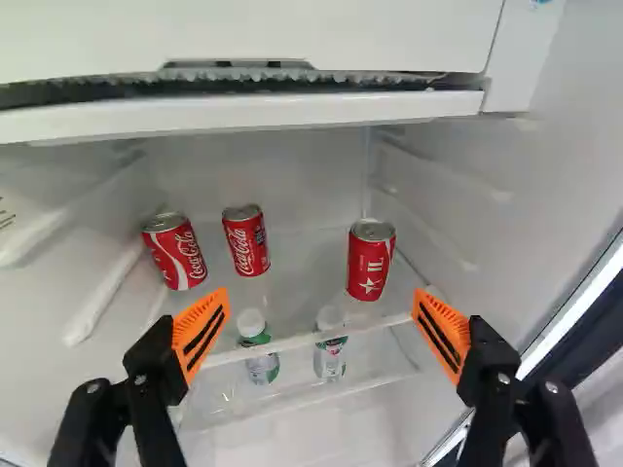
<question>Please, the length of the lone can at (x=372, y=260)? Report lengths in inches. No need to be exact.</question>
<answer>Probably 4 in.</answer>
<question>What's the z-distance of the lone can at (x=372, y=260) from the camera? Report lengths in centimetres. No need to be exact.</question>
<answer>Somewhere near 28 cm.</answer>
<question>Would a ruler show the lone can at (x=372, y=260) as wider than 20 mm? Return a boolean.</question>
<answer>true</answer>
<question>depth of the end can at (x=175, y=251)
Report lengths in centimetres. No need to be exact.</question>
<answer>That's 31 cm.</answer>
